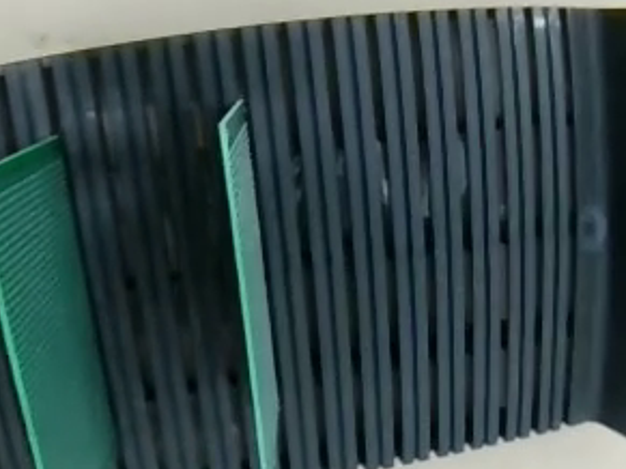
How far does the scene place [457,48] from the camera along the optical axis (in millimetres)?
280

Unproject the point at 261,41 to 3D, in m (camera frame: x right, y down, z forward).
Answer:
(-0.016, -0.066, 0.261)

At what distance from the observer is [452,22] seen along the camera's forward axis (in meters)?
0.277

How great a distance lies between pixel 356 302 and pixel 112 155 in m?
0.104

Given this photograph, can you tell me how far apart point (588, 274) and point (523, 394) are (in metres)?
0.057

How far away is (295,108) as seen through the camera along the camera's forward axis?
0.270 meters

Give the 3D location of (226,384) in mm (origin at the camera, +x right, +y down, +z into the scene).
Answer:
(-32, 55, 284)

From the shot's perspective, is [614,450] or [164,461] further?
[614,450]

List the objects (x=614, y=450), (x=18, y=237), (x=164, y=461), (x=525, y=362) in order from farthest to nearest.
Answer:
1. (x=614, y=450)
2. (x=525, y=362)
3. (x=164, y=461)
4. (x=18, y=237)

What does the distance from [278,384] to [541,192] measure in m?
0.126

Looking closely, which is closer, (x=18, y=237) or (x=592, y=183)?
(x=18, y=237)

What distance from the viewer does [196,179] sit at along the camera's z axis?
10.42 inches

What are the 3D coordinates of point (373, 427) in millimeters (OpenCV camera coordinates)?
(25, 75, 301)

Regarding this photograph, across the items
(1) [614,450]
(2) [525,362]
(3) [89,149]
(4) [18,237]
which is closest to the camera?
(4) [18,237]

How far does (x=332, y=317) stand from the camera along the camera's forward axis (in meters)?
0.288

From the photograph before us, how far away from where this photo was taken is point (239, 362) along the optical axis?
0.932 ft

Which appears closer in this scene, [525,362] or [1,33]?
[1,33]

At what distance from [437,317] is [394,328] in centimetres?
1.7

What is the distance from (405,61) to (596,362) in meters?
0.151

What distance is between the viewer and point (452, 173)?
0.286 meters

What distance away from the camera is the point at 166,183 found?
263 mm

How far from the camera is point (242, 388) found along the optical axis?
28.7 centimetres

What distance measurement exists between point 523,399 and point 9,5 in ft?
0.832
